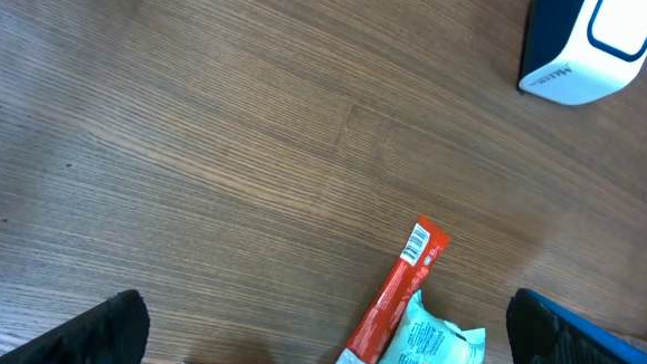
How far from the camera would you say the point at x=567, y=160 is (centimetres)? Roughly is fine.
The camera is 37 centimetres from the point at x=567, y=160.

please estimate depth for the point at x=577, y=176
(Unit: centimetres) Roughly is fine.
37 centimetres, roughly.

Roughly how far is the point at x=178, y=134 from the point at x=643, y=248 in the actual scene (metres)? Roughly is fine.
~0.50 metres

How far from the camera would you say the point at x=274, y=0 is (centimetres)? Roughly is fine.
About 27 centimetres from the camera.

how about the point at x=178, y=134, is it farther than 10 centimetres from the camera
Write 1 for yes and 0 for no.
1

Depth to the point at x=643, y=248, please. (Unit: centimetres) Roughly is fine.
I'd estimate 40 centimetres.

